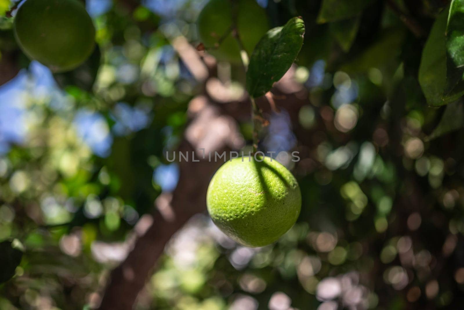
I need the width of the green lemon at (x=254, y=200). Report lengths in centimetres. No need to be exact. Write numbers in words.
six centimetres
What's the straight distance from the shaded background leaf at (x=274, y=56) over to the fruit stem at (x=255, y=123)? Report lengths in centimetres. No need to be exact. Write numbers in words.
five centimetres
